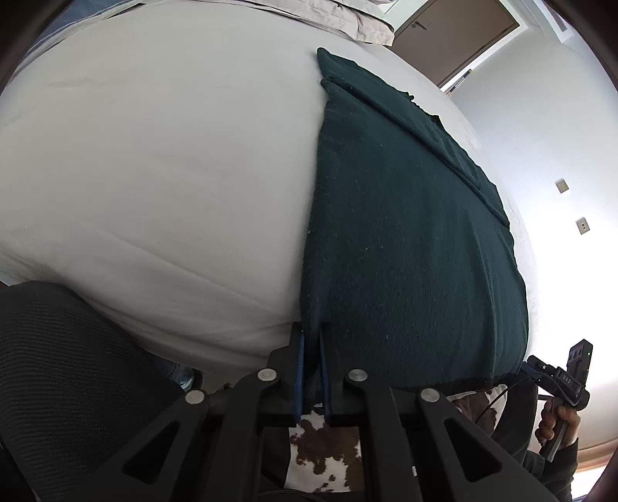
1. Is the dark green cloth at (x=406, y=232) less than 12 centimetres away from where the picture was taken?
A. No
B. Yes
A. No
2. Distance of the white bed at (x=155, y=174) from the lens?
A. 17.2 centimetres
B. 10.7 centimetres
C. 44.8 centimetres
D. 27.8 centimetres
B. 10.7 centimetres
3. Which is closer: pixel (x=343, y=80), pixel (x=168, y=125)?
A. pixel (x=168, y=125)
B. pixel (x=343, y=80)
A. pixel (x=168, y=125)
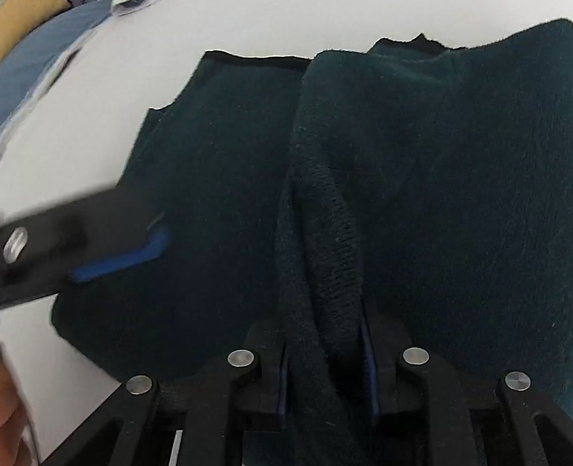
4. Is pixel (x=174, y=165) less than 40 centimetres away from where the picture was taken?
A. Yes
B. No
A. Yes
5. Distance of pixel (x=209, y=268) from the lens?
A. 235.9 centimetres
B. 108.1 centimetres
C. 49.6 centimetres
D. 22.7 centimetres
D. 22.7 centimetres
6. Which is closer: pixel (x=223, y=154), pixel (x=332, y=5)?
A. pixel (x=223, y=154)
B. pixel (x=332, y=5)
A. pixel (x=223, y=154)
